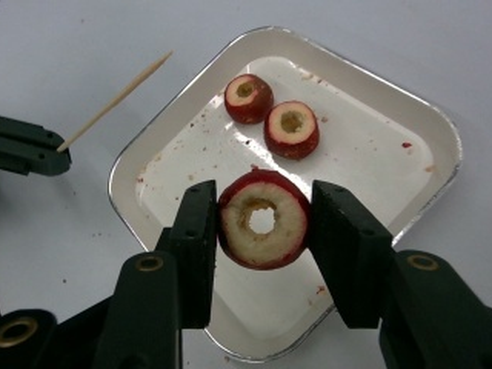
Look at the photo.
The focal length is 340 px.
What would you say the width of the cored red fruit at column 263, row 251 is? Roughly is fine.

2 cm

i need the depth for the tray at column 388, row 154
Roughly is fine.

17 cm

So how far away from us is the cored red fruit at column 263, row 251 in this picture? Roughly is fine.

8 cm

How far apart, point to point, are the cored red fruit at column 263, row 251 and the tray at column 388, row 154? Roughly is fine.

12 cm

